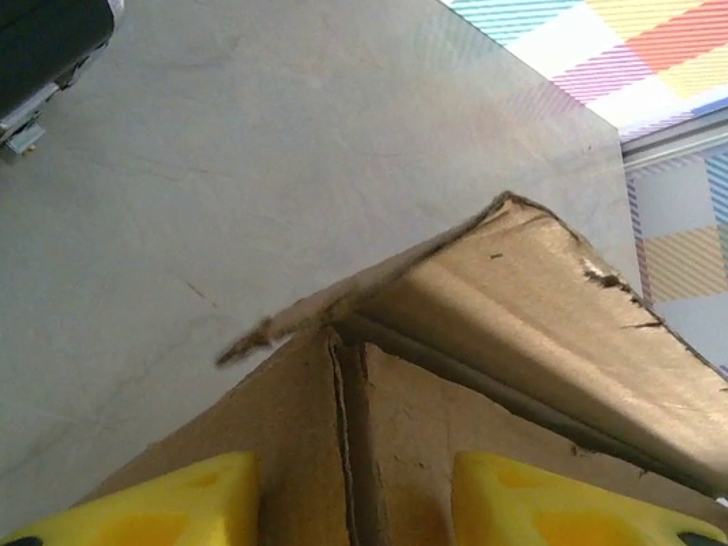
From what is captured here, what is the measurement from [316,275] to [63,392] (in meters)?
0.138

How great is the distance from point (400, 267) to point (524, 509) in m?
0.046

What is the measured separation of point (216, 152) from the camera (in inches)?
10.36

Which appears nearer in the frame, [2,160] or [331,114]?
[2,160]

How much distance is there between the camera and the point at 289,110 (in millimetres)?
303

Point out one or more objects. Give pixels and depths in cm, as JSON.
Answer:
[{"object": "metal handle", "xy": [19, 138], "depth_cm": 17.2}, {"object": "doubled cardboard wall", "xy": [539, 305], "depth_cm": 11.4}]

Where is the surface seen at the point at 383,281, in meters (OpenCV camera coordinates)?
(0.004, 0.002, 0.101)

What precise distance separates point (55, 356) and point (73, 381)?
1.1cm

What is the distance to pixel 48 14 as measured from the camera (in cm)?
15.3

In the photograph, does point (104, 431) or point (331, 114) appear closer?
point (104, 431)

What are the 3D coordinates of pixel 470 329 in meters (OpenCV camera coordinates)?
(0.023, 0.012, 0.117)

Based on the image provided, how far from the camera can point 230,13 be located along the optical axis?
28.4 cm

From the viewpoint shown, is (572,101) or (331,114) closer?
(331,114)

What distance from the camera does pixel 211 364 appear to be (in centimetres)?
24.1

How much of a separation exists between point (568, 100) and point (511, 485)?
602mm

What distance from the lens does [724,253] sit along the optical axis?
67.0 centimetres

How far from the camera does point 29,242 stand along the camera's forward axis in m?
0.197

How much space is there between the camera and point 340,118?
1.085 ft
